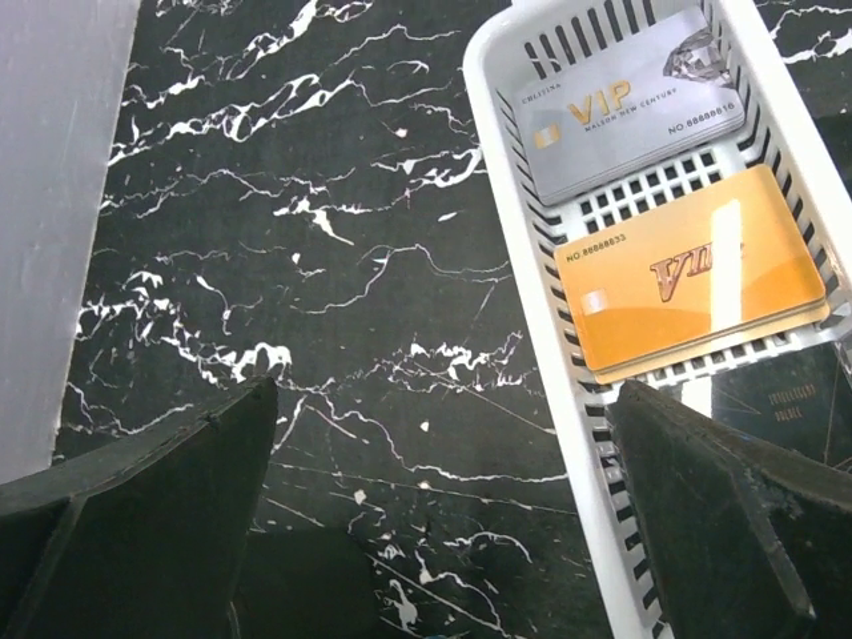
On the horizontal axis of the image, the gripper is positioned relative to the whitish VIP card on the left.
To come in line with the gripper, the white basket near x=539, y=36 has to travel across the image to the left.
